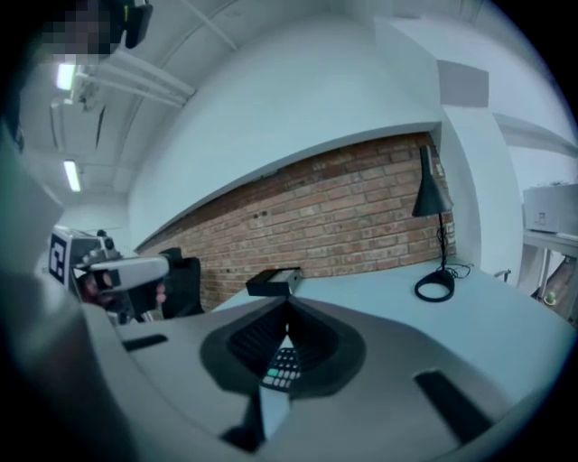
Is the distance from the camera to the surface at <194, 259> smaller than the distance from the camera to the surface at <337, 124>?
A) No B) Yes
A) No
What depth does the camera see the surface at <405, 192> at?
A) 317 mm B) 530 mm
B) 530 mm
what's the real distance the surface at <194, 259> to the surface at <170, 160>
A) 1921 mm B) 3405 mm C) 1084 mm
C) 1084 mm
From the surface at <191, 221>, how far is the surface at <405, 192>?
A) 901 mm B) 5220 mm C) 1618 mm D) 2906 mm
C) 1618 mm
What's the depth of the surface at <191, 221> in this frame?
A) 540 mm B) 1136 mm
B) 1136 mm
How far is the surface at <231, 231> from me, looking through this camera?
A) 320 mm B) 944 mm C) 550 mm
B) 944 mm
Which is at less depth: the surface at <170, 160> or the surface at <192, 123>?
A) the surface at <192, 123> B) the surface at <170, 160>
A) the surface at <192, 123>
